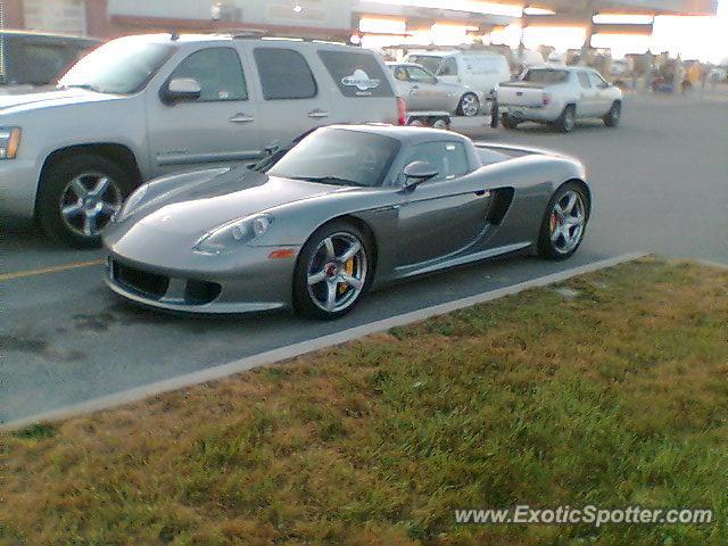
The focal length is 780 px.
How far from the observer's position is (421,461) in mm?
3246

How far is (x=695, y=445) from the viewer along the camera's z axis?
3549 mm

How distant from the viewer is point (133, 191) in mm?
6414

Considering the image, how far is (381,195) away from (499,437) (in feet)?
7.67

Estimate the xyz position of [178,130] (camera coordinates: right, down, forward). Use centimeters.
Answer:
(-167, -128, 698)

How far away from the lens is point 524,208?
6414mm

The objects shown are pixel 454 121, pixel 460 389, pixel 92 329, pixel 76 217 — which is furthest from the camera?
pixel 454 121

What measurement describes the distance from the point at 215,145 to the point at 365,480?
4.80 m

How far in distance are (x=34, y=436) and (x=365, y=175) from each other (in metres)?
3.08

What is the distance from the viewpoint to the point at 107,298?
17.4 ft

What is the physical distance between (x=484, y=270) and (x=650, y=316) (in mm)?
1625

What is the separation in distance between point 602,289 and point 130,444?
12.7 feet

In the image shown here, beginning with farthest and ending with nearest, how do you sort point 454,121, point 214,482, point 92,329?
1. point 454,121
2. point 92,329
3. point 214,482

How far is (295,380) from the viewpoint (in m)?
3.95

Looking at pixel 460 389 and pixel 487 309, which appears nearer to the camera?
pixel 460 389

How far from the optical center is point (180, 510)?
2.80 m

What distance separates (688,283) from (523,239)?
4.37 feet

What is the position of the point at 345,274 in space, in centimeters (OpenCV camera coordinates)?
(-12, 1, 517)

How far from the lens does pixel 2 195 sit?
20.0 feet

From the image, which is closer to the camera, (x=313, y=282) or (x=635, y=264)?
(x=313, y=282)

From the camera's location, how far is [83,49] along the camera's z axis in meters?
10.2

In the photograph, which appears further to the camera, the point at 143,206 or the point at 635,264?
the point at 635,264

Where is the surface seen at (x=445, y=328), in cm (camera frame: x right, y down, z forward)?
(50, 34, 482)
